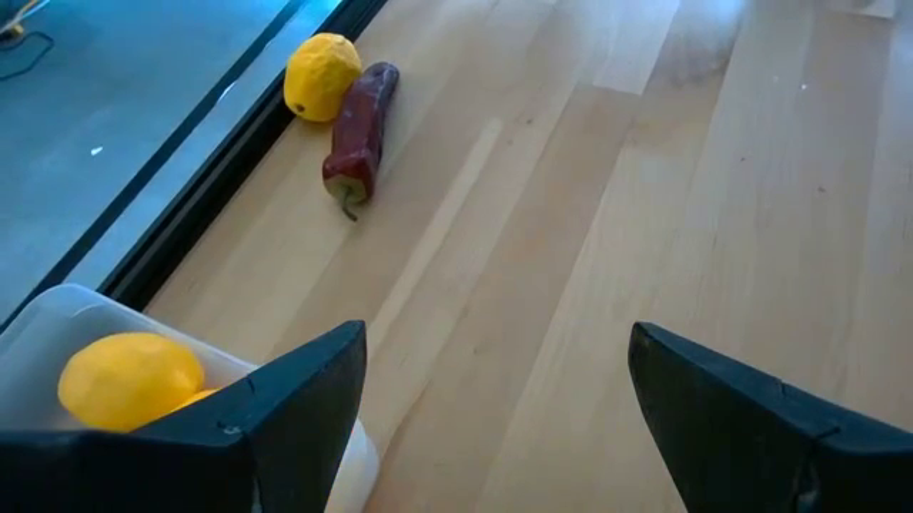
From the camera's view, a person staring at the brighter yellow fruit at pixel (131, 376) hears 'look at the lemon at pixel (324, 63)'. Which way do they turn, left or right? -> Right.
Should the photographer's focus distance for the brighter yellow fruit at pixel (131, 376) be set farther or nearer compared with that for the lemon? -> Nearer.
Cutting the photo along a vertical line between the brighter yellow fruit at pixel (131, 376) and the lemon, which half, right or left, would the lemon end up in? -> Right.
With one ping from a sonar on the camera, would it pick up the echo off the lemon before the one off the brighter yellow fruit at pixel (131, 376)? -> No.
